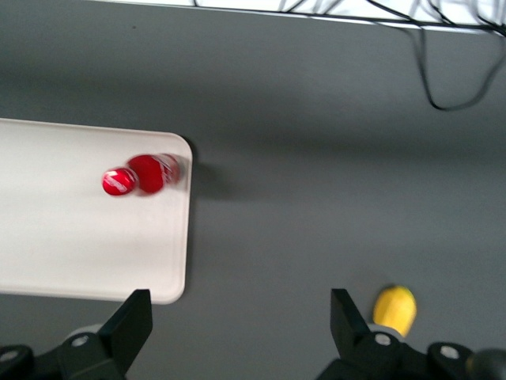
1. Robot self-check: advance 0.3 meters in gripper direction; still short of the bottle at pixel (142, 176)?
No
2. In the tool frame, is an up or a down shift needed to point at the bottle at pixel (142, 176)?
It's up in the gripper's frame.
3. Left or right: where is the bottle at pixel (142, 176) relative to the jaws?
The answer is left.
